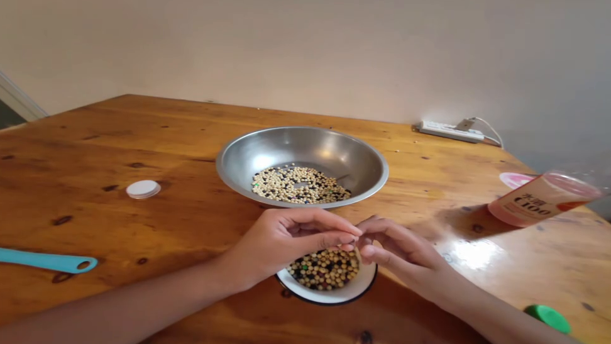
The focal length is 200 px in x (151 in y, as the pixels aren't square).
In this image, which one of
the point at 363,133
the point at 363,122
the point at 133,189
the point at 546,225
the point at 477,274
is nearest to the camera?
the point at 477,274

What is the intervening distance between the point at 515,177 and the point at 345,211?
1.445ft

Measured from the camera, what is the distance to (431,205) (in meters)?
0.340

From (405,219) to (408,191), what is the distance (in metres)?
0.086

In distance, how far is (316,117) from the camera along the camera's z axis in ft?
2.045

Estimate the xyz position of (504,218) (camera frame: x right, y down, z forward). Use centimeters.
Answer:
(32.9, 10.2, 32.3)

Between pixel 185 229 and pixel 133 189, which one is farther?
pixel 133 189

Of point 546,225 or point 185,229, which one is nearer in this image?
point 185,229

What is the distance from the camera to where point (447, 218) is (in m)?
0.319

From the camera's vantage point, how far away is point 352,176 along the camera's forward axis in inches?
13.99

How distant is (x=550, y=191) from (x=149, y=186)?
57.8 centimetres

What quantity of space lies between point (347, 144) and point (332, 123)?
0.292 meters

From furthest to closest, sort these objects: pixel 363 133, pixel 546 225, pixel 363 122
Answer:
pixel 363 122
pixel 363 133
pixel 546 225

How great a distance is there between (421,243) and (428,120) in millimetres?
606

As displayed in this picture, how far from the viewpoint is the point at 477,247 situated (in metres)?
0.278

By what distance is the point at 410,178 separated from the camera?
1.304 feet

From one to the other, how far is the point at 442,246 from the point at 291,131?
32.3cm

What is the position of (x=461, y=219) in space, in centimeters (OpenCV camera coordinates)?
(25.7, 10.3, 32.1)

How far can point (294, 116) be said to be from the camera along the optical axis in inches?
24.29

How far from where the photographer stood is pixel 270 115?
23.79 inches

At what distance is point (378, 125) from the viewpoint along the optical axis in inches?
24.43

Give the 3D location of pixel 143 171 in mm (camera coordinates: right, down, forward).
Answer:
(-284, -1, 346)
